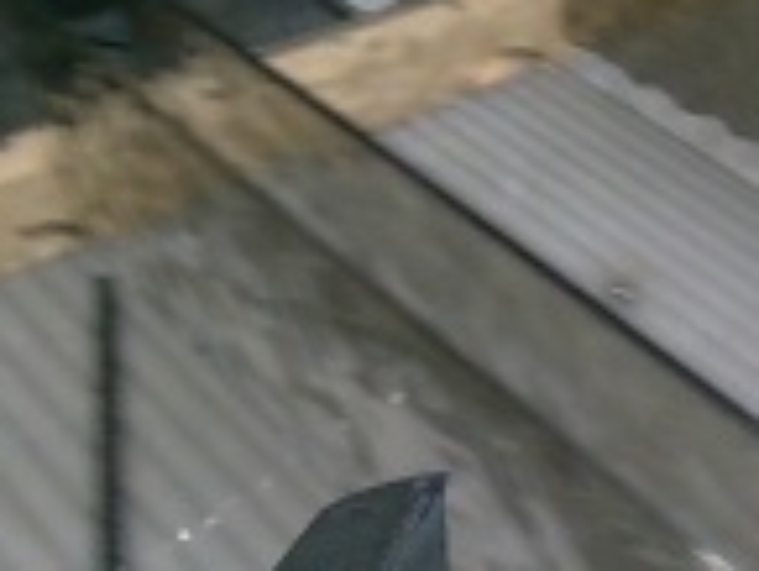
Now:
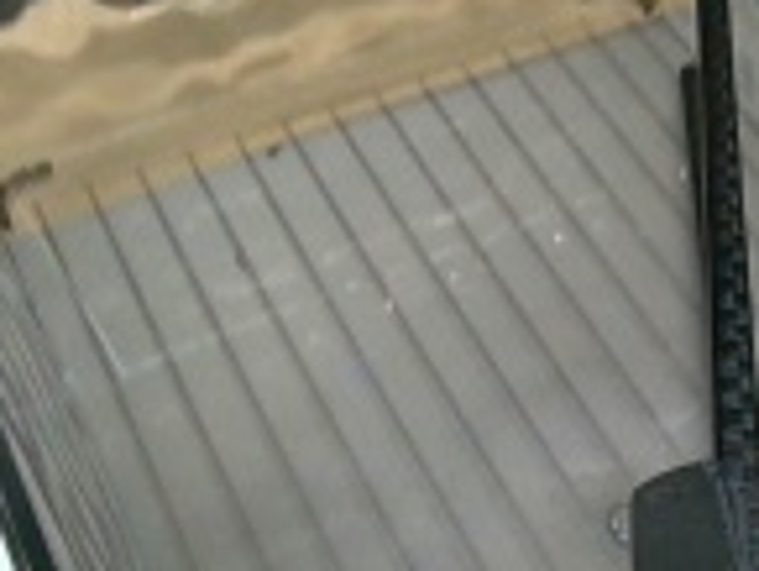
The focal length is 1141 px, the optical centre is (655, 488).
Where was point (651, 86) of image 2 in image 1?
[76, 299]
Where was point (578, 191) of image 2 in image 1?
[2, 384]
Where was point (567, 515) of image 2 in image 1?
out of view
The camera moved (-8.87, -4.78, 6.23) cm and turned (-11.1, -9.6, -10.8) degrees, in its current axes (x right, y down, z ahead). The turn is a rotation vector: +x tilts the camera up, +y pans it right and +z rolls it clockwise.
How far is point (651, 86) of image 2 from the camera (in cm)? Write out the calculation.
In image 1: (76, 299)
Lens distortion: small
With the camera's turn undone = (76, 299) rotated by (11.1, 9.6, 10.8) degrees = (337, -6)
Parallax in x = 337 - 651 = -314 px
Pixels from centre = 337 - 655 = -318 px
Depth = (focal length * move right - pixels from centre * move ahead) / parallax = (1141 * (-8.87) - (-318) * 6.23) / (-314) = (-10120.67 - (-1981.14)) / (-314) = -8139.53 / (-314) = 25.9 cm
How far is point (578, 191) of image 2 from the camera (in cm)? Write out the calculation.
In image 1: (2, 384)
Lens distortion: small
With the camera's turn undone = (2, 384) rotated by (11.1, 9.6, 10.8) degrees = (262, 70)
Parallax in x = 262 - 578 = -316 px
Pixels from centre = 262 - 655 = -393 px
Depth = (focal length * move right - pixels from centre * move ahead) / parallax = (1141 * (-8.87) - (-393) * 6.23) / (-316) = (-10120.67 - (-2448.39)) / (-316) = -7672.28 / (-316) = 24.3 cm
